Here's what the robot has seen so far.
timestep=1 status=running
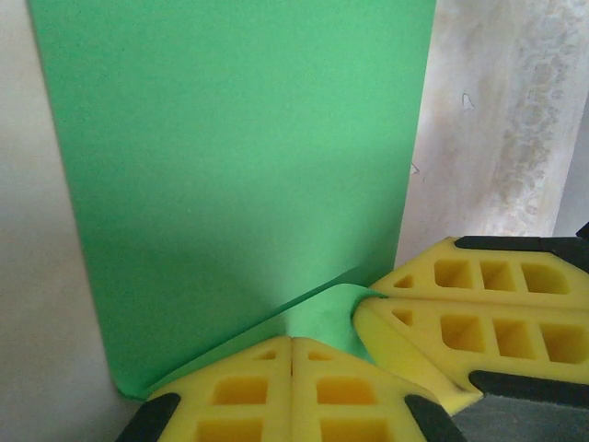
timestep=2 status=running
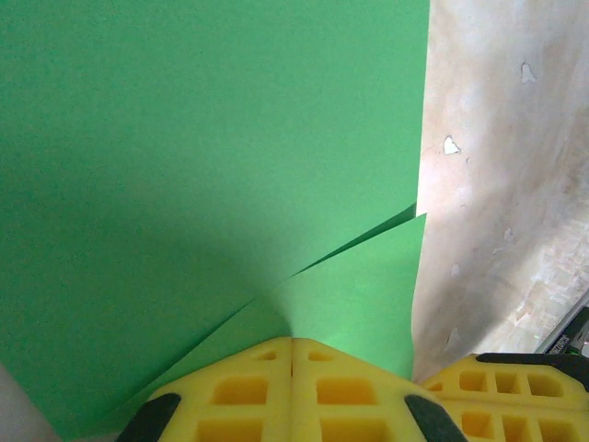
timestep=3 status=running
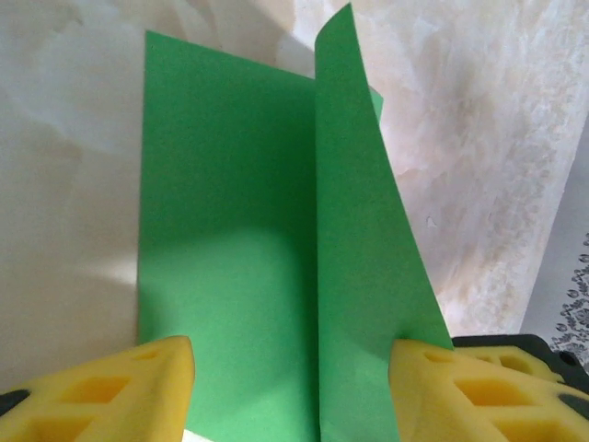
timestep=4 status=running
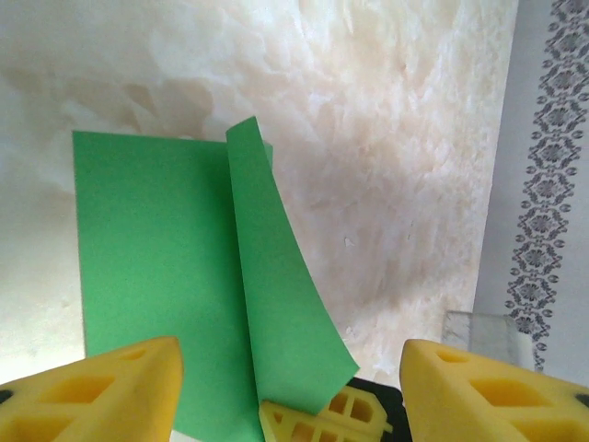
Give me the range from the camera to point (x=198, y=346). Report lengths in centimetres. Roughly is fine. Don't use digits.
seventeen centimetres
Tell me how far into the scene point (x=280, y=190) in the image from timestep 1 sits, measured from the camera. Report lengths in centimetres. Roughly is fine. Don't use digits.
eight centimetres
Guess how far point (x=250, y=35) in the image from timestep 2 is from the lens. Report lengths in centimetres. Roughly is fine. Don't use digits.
six centimetres
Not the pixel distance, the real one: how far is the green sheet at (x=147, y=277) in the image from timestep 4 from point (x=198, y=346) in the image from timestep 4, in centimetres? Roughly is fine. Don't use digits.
four centimetres
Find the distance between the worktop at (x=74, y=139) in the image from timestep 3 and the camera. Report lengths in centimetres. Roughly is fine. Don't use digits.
seven centimetres
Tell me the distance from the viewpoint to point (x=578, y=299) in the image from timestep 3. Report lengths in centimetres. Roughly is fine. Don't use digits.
fifty-six centimetres
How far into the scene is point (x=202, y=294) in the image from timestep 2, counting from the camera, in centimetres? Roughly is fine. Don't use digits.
seven centimetres
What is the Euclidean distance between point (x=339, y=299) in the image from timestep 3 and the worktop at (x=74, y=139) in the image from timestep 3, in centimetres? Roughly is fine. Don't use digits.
eight centimetres
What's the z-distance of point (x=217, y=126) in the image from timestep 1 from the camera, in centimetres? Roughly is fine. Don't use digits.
seven centimetres
